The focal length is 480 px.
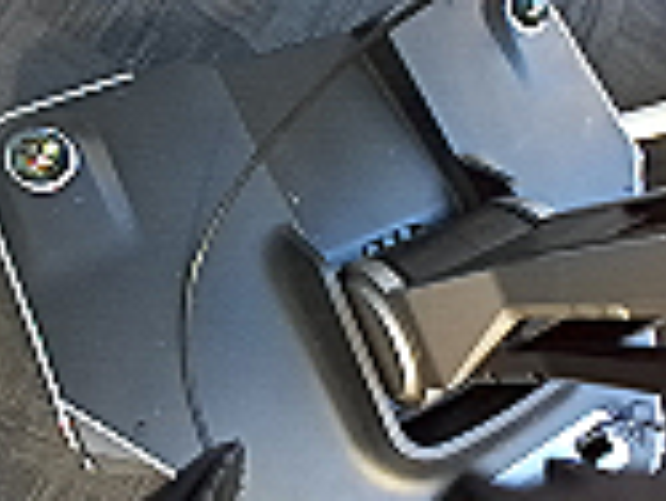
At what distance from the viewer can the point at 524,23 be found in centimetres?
56.4

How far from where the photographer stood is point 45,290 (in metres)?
0.364

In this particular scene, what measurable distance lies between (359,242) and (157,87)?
0.237 metres

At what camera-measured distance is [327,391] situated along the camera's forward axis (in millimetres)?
399

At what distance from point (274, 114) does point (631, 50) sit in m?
1.141

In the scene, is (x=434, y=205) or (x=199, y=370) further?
(x=434, y=205)

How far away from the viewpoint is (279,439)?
1.250 ft

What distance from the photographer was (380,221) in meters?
0.477

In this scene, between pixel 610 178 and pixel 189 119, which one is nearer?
pixel 189 119

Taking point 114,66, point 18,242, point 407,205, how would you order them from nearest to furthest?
point 18,242
point 407,205
point 114,66

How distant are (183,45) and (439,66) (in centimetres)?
39.3

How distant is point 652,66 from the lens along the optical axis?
1247 millimetres

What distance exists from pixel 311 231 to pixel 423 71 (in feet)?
0.700

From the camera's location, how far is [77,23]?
25.56 inches

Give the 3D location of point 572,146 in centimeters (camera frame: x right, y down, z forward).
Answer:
(26.3, -11.4, 54.6)

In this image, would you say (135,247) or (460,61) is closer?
(135,247)

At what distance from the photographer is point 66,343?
1.177 ft

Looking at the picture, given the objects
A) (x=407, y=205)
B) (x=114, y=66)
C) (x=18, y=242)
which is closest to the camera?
(x=18, y=242)

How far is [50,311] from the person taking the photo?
1.186 feet

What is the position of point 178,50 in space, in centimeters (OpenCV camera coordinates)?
(-22.8, -29.4, 69.6)

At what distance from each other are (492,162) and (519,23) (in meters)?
0.180

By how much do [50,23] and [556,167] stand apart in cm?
67.4

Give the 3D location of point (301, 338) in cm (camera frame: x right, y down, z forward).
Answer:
(-2.8, 7.5, 40.5)
